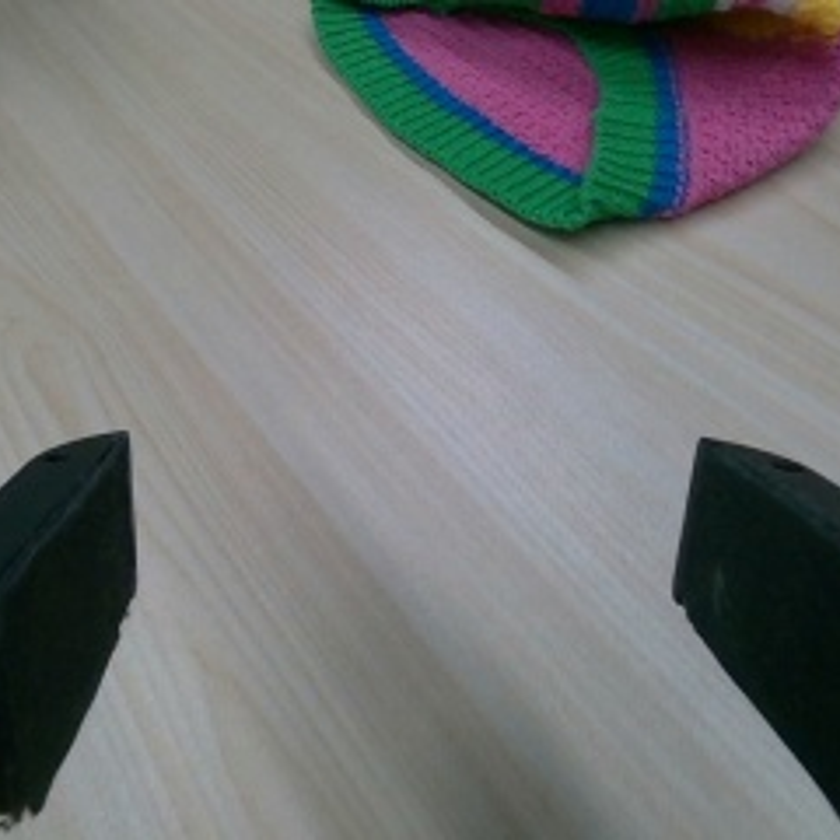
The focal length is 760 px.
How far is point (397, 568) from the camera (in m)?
0.161
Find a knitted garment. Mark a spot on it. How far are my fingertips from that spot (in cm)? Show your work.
Where the fingertips would meet: at (391, 464), depth ≈ 11.2 cm
Knitted garment: at (603, 110), depth ≈ 20.7 cm
Ahead = object depth − fingertip depth = 20.7 − 11.2 = 9.5 cm
Right of the fingertips ≈ 6.6 cm
Down from the fingertips ≈ -9.1 cm
Straight-line distance = √(ahead² + right² + down²) = √(9.5² + 6.6² + (-9.1)²) = 14.7 cm
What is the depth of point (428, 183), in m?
0.220
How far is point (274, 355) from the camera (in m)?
0.197
